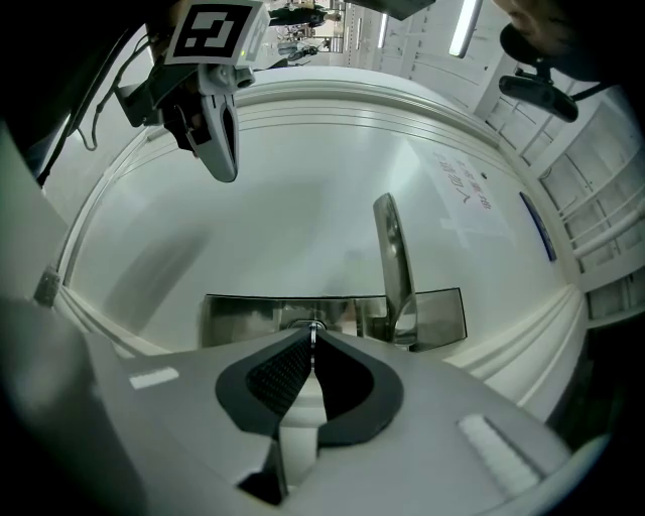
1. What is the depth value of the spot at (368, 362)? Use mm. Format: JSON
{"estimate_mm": 66}
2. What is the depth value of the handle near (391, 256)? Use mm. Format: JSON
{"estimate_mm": 116}
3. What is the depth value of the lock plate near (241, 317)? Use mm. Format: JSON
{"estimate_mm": 151}
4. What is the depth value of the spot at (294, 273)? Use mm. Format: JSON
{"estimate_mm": 175}
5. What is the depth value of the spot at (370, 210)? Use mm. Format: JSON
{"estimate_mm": 215}
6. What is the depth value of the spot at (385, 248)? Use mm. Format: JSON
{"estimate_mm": 124}
